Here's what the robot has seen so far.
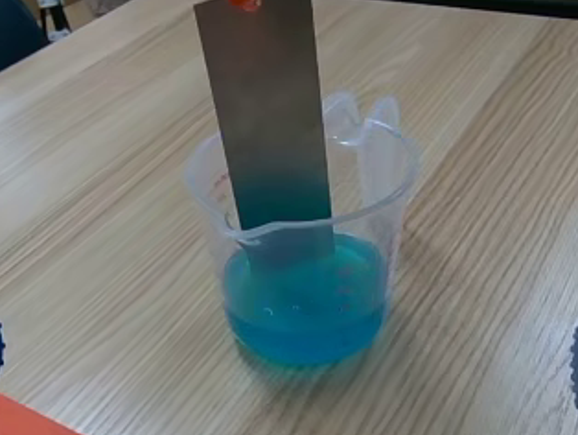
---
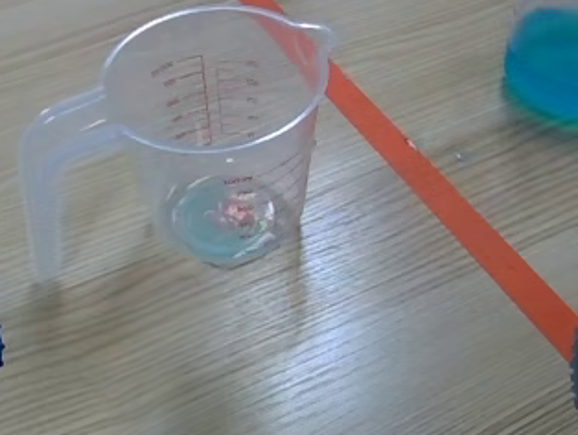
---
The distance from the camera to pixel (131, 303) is 33.1 centimeters.
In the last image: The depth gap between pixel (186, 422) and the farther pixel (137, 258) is 5.8 centimeters.
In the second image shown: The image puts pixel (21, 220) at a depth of 36.5 centimeters.
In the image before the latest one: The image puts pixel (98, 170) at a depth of 47.9 centimeters.
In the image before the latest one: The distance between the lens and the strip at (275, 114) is 27.4 centimeters.
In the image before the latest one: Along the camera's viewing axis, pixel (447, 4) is 70.6 centimeters out.
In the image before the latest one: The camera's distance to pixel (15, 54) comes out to 68.2 centimeters.
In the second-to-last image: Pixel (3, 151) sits 51.0 centimeters from the camera.
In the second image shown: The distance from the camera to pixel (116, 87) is 31.0 centimeters.
